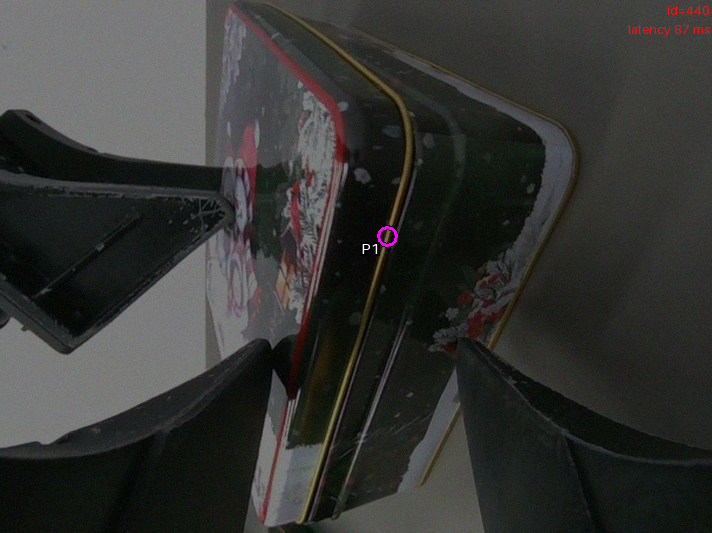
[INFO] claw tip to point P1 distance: 2.3 inches
